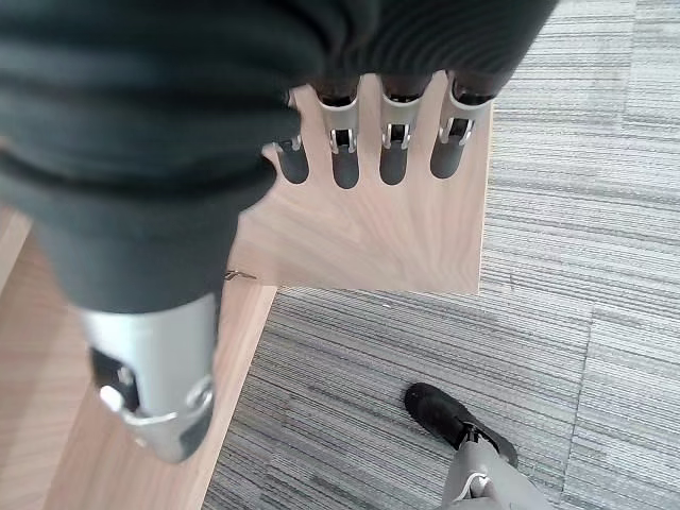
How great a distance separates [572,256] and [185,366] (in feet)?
2.237

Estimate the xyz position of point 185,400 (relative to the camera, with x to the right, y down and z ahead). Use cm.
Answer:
(-3.9, 3.6, 9.4)

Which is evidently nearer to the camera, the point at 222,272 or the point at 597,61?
the point at 222,272

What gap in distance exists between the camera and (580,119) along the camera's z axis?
64.5 centimetres

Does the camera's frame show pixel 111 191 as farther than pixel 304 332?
No

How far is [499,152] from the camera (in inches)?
26.76

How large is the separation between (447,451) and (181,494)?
49.0 centimetres

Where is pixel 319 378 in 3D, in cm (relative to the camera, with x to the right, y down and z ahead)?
(-0.9, 21.1, 66.0)

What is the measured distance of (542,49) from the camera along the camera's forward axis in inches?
28.50

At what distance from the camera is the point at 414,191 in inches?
10.28

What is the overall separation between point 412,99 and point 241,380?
681 millimetres

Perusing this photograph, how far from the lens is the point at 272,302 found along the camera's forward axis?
2.448ft

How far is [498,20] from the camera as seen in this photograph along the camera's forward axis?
66 millimetres

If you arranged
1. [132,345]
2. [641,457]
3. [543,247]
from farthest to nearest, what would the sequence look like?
1. [543,247]
2. [641,457]
3. [132,345]

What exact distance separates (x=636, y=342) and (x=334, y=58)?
677mm

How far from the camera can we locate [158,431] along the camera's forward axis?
3.98 inches

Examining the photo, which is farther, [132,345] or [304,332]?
[304,332]

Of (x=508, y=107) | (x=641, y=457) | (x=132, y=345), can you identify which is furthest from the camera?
(x=508, y=107)

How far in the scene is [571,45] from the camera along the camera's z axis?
70.3 centimetres

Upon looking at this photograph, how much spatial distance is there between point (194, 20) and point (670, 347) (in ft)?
2.378

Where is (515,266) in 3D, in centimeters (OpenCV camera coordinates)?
(34.5, -1.0, 60.7)

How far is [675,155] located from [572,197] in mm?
177

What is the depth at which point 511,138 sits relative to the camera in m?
0.680
